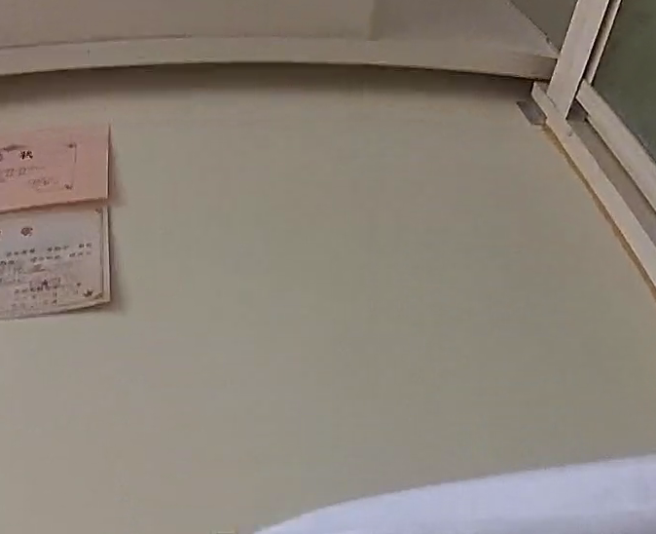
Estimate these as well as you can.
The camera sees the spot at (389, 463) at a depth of 67.4 centimetres.
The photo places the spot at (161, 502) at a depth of 60.6 centimetres.
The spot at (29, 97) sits 97.8 centimetres from the camera.
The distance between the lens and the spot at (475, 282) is 86.7 centimetres.
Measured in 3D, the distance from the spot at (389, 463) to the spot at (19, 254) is 46.9 centimetres.
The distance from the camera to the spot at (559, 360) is 80.9 centimetres.
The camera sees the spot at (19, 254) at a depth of 77.5 centimetres.
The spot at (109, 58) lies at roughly 98.6 centimetres from the camera.
